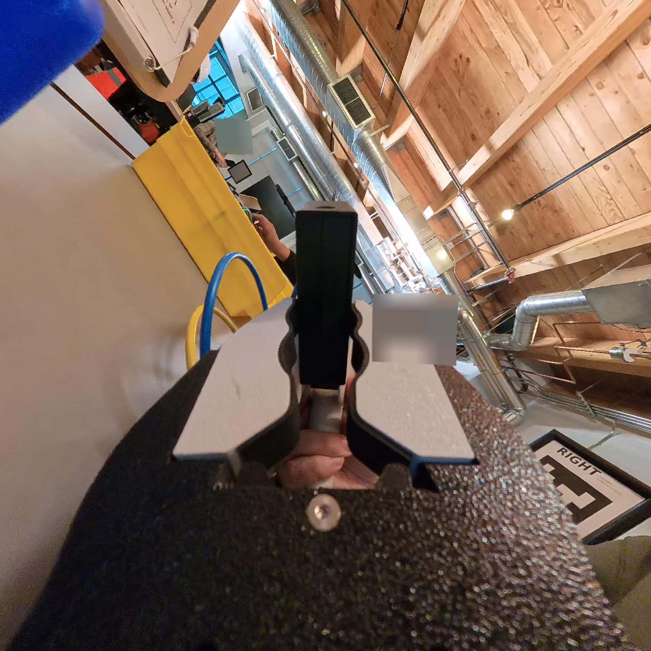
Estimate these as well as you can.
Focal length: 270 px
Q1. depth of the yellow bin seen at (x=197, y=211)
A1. About 397 millimeters.

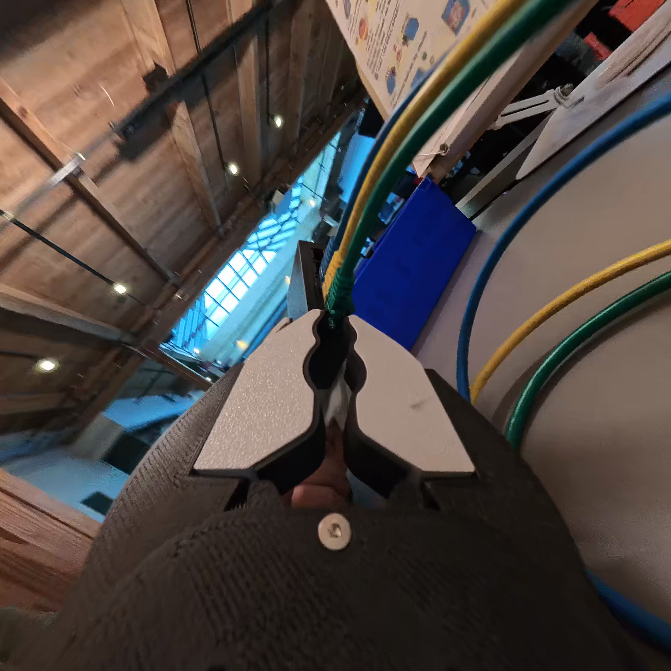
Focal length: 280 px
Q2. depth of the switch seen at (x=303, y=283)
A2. About 167 millimeters.

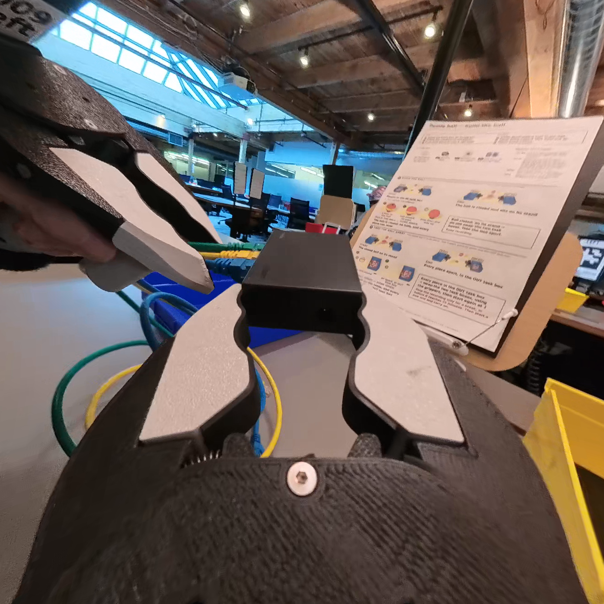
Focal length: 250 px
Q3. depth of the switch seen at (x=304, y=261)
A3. About 133 millimeters.

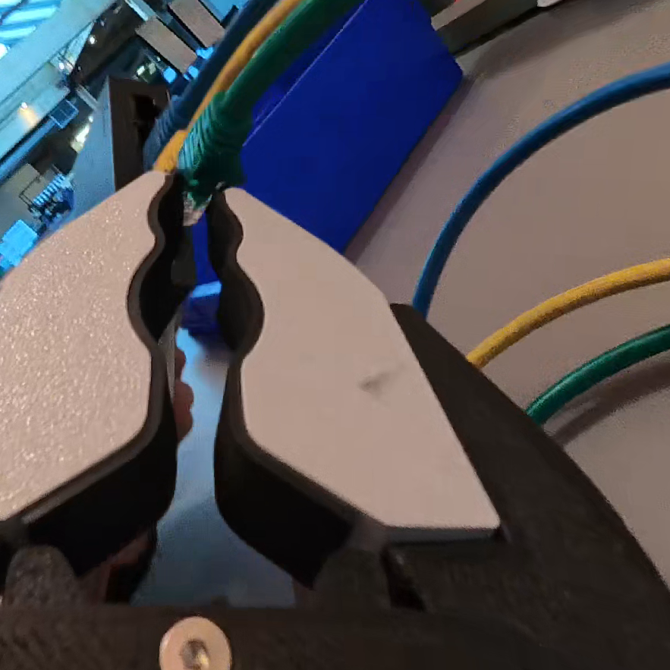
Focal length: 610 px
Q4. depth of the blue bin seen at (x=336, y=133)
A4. About 412 millimeters.

